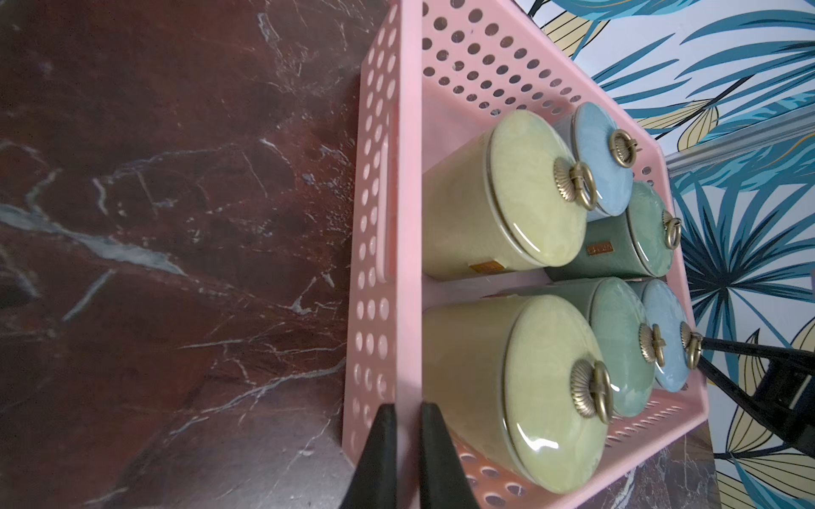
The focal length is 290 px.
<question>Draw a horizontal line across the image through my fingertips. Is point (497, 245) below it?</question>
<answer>No.</answer>
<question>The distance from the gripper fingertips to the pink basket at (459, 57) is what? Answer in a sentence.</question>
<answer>The Euclidean distance from the gripper fingertips to the pink basket at (459, 57) is 20.9 centimeters.</answer>
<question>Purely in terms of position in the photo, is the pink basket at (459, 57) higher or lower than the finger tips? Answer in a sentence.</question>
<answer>The pink basket at (459, 57) is higher in the photo.</answer>
